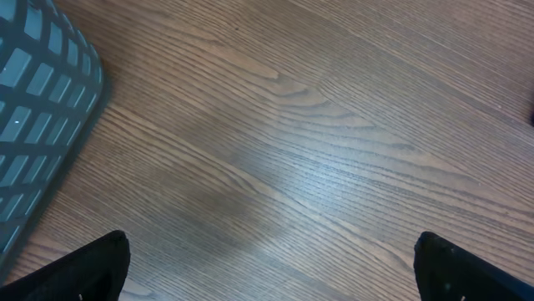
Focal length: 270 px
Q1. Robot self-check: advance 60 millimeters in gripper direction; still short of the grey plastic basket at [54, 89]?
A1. Yes.

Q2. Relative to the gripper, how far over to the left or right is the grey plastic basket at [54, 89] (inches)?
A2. 6.4 left

